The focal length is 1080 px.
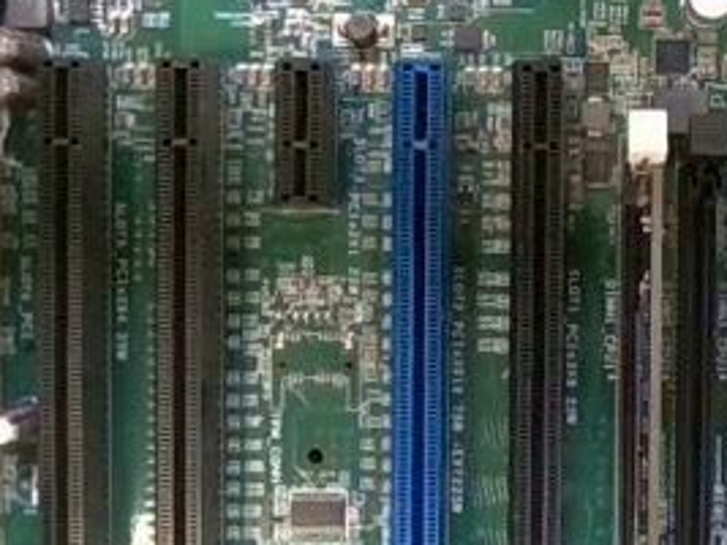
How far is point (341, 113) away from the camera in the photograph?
197mm

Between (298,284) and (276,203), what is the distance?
16 mm

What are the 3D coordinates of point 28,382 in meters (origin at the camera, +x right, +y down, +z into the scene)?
(-0.059, 0.020, 0.206)

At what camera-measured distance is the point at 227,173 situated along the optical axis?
19.9 cm

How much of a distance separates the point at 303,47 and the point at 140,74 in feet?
0.097

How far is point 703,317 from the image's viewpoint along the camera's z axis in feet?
0.599

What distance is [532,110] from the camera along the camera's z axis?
0.186 metres

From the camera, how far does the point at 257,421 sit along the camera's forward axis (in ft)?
0.653

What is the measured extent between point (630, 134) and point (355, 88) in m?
0.052

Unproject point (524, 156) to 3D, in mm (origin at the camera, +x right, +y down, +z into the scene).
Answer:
(28, -20, 187)

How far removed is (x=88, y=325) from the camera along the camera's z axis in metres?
0.198

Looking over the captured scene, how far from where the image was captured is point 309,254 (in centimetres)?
19.8

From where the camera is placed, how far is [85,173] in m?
0.198

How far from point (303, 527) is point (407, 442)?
0.027 m

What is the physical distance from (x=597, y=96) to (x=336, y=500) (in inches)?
3.40

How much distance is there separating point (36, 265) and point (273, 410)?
0.049m

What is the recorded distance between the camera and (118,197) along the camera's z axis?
0.668 feet

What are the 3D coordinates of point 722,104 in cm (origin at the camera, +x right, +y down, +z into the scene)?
(6.4, -3.0, 18.6)
